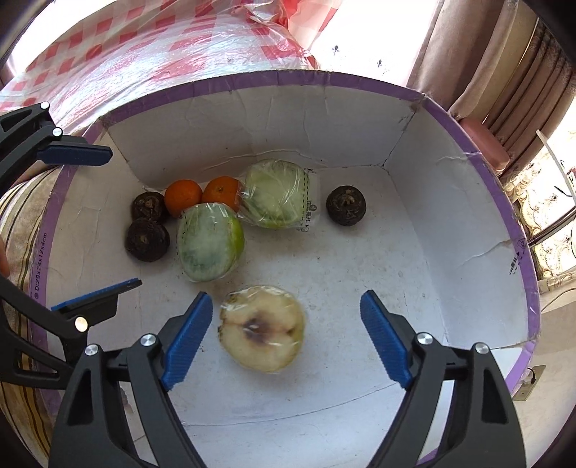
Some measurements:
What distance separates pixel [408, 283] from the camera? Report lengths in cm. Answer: 19.4
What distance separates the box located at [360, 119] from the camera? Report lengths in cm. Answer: 18.6
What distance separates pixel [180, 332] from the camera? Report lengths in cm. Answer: 7.7
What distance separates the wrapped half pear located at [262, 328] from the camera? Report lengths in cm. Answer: 14.1
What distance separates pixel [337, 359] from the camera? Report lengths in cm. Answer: 16.4
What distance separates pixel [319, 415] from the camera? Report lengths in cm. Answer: 14.1
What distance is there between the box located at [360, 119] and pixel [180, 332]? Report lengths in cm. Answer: 22.1
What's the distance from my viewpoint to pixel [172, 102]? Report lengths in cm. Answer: 13.2
